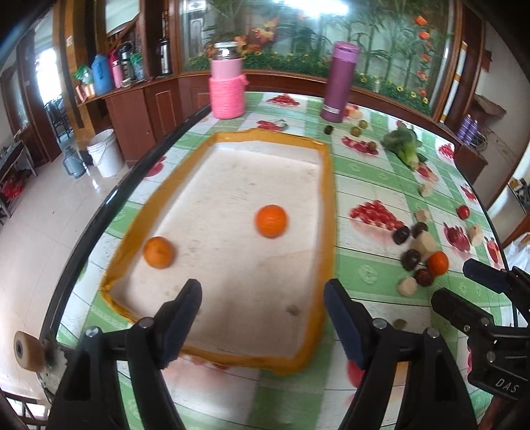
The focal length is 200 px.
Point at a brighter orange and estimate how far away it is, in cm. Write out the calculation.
Pixel: (271, 221)
Edges: (253, 221), (288, 221)
Span in pixels = 288 - 253 = 35 px
True span ≈ 3.7 cm
Distance = focal length · true span / span in pixels = 200 · 3.7 / 35 = 21.1 cm
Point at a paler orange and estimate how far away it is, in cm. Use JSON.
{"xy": [159, 252], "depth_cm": 17.5}
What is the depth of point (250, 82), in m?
1.004
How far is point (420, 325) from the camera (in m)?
0.158
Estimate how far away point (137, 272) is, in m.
0.184
